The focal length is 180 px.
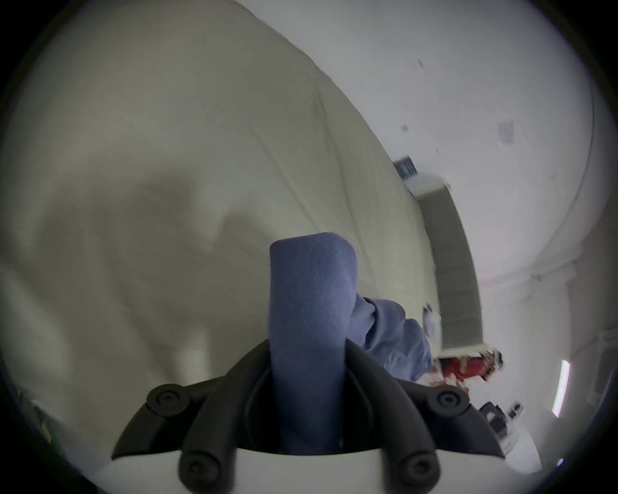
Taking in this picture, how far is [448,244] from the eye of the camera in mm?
989

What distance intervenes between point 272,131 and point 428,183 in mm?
1487

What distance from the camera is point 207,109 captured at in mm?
127

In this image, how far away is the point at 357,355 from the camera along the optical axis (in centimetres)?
7.0

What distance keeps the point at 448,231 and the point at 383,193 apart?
0.884m

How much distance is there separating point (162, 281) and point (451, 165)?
5.334 feet

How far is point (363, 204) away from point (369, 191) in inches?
3.06

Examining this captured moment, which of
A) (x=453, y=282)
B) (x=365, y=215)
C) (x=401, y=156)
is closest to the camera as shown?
(x=365, y=215)

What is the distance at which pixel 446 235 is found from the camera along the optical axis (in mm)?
1018

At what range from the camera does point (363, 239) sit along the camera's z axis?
307mm

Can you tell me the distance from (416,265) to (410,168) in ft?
2.886

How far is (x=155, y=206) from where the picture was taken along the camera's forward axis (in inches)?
3.52

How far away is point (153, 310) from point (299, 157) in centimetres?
22.4

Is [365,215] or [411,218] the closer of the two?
[365,215]

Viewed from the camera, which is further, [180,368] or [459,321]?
[459,321]

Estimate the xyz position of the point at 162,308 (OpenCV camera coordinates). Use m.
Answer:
(-0.088, 0.036, 0.082)

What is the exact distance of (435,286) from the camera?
3.033 feet

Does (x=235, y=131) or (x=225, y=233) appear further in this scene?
(x=235, y=131)

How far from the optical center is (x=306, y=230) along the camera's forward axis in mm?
197

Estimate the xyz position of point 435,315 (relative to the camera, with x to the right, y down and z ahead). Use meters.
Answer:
(0.678, 0.361, 0.787)

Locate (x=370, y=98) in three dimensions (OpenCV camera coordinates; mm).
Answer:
(332, -816, 742)

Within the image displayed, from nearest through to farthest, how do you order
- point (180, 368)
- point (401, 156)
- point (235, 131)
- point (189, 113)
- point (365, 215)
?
1. point (180, 368)
2. point (189, 113)
3. point (235, 131)
4. point (365, 215)
5. point (401, 156)

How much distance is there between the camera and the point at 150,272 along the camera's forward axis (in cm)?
8.2
